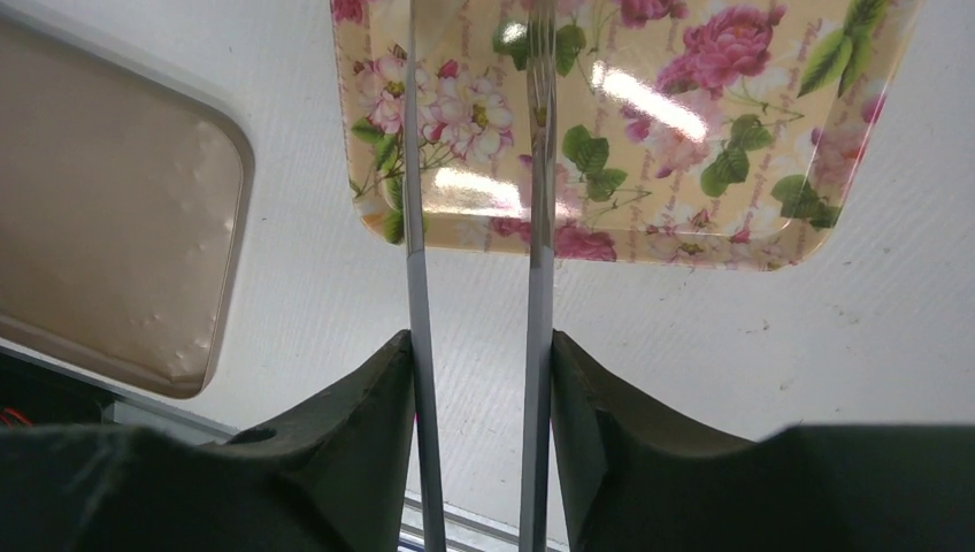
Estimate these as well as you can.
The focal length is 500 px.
Is the lid left or right of the robot hand?
Answer: left
Estimate the camera's range to the lid.
Answer: around 265 millimeters
